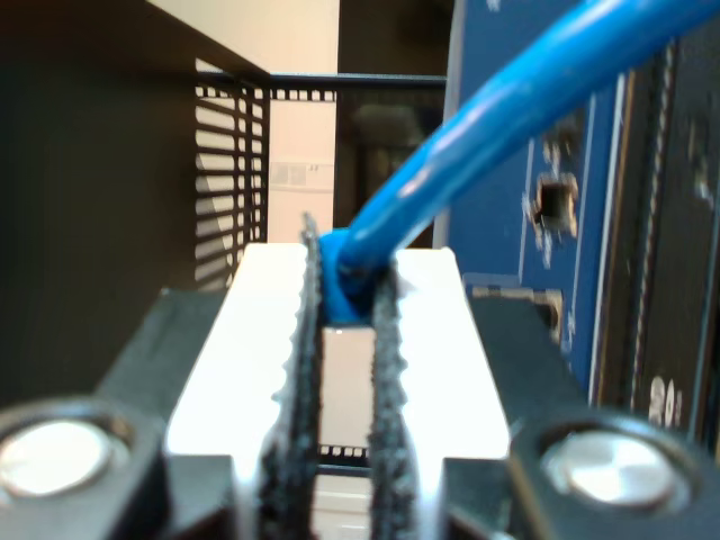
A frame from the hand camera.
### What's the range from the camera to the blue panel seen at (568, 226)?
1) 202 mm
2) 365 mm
1) 202 mm

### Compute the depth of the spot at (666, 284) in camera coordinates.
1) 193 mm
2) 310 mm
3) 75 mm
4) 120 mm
1) 193 mm

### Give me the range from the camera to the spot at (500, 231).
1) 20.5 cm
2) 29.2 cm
1) 20.5 cm

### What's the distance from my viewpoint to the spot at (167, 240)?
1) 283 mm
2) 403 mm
2) 403 mm

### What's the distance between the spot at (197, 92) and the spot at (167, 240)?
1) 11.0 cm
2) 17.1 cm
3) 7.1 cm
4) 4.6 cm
1) 11.0 cm

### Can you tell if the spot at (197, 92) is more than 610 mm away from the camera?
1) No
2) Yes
1) No

